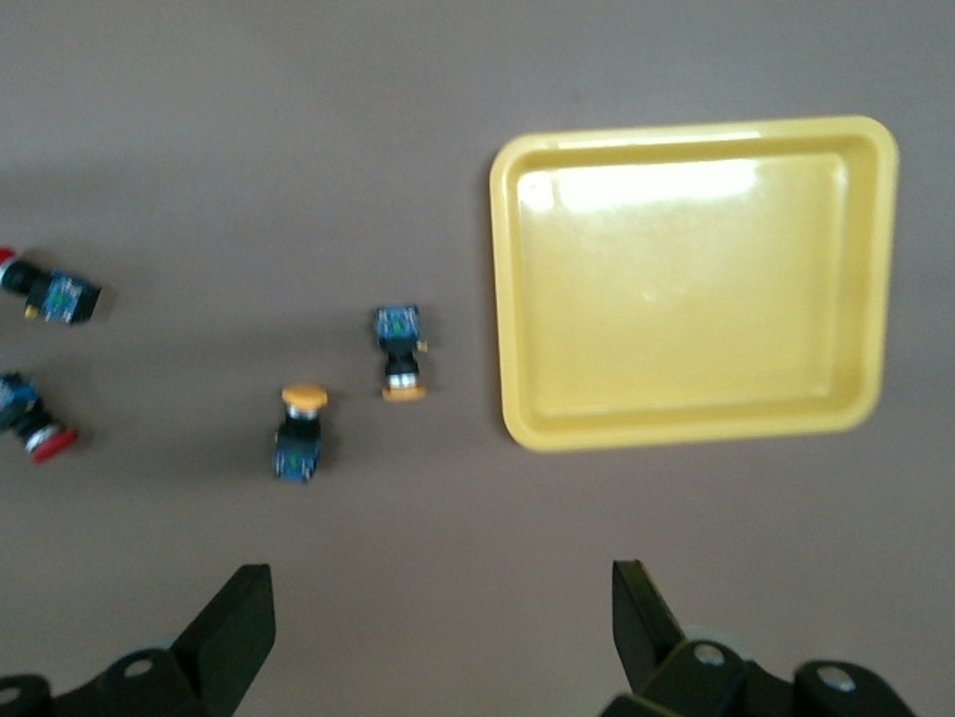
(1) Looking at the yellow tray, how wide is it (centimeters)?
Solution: About 33.2 centimeters
